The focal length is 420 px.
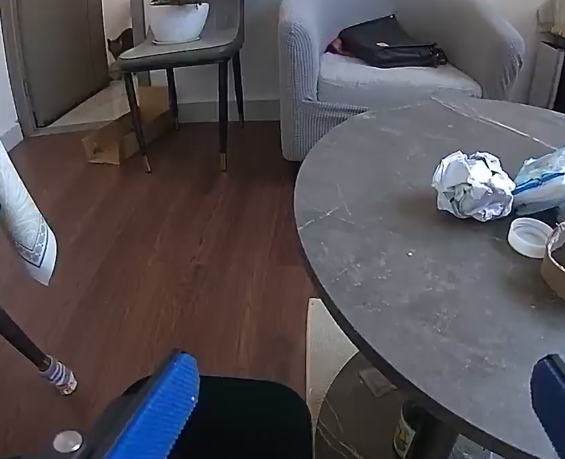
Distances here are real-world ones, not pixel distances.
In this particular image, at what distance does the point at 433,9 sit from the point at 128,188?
4.114 feet

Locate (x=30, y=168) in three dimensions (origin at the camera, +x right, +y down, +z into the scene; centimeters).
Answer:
(-117.7, -27.6, 166.1)

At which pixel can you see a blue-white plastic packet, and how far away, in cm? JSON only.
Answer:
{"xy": [553, 175], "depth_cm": 22.7}

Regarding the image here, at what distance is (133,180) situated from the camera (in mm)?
1445

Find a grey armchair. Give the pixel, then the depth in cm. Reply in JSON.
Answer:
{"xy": [393, 85], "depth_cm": 107.5}

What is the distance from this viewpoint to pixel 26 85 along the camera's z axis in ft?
6.275

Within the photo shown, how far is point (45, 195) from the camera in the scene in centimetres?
143.4

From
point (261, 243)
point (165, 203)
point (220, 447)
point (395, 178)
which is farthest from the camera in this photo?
point (165, 203)

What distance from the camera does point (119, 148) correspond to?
1.545 m

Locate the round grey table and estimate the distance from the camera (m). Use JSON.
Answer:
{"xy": [433, 304], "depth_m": 0.196}

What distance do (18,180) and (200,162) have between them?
3.384ft

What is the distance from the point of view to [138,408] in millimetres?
86

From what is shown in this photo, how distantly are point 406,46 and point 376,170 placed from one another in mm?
1107

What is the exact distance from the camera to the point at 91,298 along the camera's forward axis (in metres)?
0.969

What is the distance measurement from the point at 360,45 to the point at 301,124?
0.374 m

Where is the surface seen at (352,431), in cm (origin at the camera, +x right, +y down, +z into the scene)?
(8.8, 28.0, 52.7)

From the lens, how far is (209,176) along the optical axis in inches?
56.30

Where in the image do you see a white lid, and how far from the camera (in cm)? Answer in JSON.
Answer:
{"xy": [529, 236], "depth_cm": 23.1}

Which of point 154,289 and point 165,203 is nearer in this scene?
point 154,289

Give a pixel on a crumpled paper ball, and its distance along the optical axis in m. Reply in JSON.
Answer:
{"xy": [471, 185], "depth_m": 0.235}

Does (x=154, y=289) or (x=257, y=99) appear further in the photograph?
(x=257, y=99)

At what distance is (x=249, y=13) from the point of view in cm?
153.3
